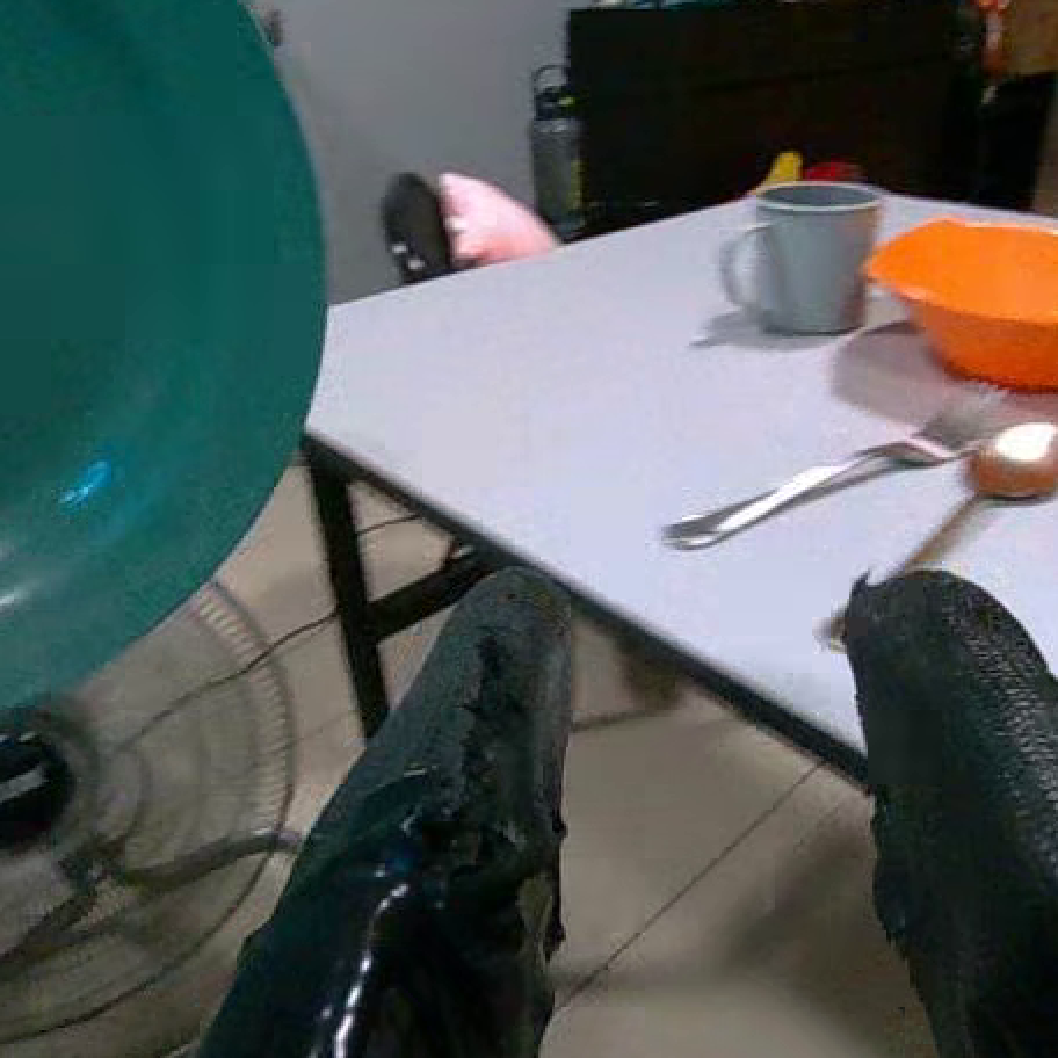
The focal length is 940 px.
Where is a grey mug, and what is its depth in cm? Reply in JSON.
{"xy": [810, 256], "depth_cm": 55.5}
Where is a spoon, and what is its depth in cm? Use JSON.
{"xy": [980, 486], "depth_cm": 40.1}
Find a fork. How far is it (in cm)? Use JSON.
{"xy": [906, 451], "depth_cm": 43.2}
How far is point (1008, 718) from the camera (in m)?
0.069
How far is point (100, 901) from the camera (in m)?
0.834
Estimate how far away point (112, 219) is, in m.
0.246
